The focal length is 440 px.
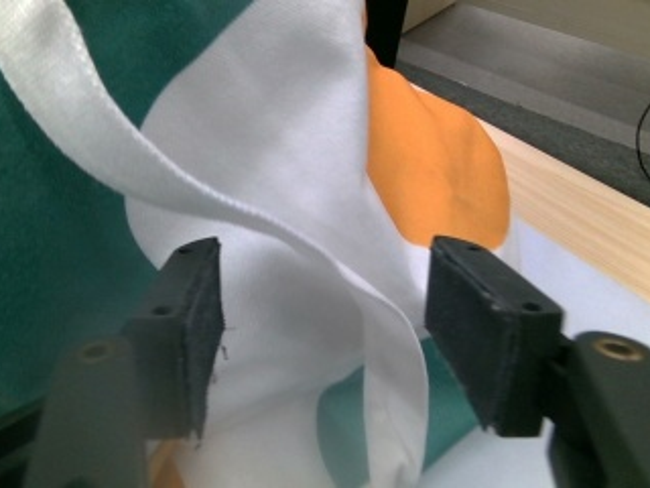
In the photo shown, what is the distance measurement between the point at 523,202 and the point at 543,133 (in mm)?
1135

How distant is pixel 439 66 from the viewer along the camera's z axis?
1594 millimetres

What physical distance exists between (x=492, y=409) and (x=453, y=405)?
14.6cm

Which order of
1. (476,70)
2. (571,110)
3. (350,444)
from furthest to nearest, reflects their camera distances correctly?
(476,70) → (571,110) → (350,444)

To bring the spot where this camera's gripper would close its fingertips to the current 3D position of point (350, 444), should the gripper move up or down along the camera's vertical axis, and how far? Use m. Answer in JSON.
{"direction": "down", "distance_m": 0.086}

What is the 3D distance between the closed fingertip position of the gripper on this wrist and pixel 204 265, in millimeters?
34

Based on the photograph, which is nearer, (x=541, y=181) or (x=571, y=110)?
(x=541, y=181)

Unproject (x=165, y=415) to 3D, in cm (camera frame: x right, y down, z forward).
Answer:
(-2.7, 2.9, 7.1)

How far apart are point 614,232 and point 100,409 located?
0.38m

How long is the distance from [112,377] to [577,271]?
0.32 m

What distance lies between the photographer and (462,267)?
94 millimetres

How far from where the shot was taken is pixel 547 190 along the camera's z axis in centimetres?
37.7

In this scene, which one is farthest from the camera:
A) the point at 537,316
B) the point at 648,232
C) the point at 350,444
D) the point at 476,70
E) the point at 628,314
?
the point at 476,70

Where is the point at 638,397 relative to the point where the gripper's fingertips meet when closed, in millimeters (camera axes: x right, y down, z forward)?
(43, 12, -50)

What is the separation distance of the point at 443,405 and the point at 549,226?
200 mm

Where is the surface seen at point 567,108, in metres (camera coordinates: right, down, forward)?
(0.740, -0.415, 1.418)

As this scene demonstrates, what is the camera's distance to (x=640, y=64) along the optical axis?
5.028 feet

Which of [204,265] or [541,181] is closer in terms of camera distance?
[204,265]

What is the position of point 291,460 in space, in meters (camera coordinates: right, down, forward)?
(-0.016, 0.104, 0.211)

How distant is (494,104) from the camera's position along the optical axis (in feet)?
4.75

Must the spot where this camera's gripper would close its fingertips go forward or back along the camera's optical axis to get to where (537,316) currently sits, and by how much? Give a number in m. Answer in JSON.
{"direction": "back", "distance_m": 0.036}

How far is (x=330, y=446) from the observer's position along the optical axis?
0.696 feet

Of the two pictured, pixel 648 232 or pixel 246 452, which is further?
pixel 648 232

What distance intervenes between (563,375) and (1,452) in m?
0.09

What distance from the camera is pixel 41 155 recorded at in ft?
0.40

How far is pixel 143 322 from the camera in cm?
7.0

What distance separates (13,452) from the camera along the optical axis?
0.06m
